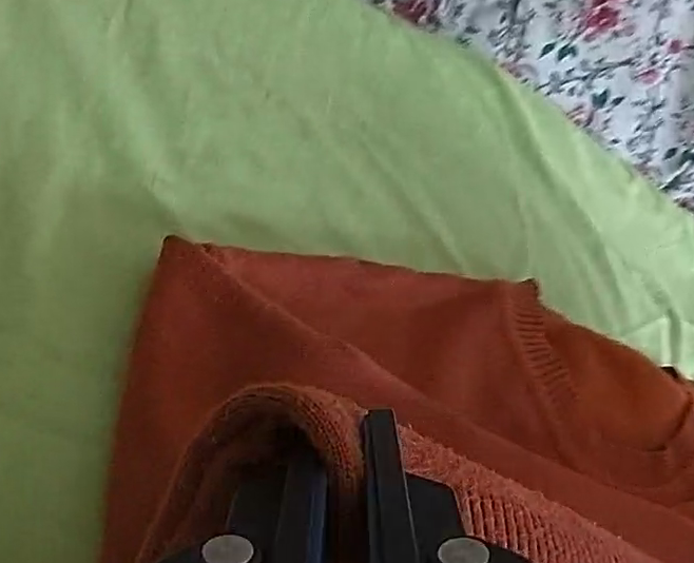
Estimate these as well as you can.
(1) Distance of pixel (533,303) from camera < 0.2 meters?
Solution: No.
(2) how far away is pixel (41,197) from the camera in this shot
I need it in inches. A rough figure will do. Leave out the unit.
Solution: 9
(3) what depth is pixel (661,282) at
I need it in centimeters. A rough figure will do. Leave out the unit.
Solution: 45
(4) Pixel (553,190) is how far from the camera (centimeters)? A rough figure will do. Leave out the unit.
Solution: 42
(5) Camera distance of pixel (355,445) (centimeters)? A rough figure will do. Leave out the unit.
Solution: 11
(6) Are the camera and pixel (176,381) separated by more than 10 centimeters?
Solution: Yes.
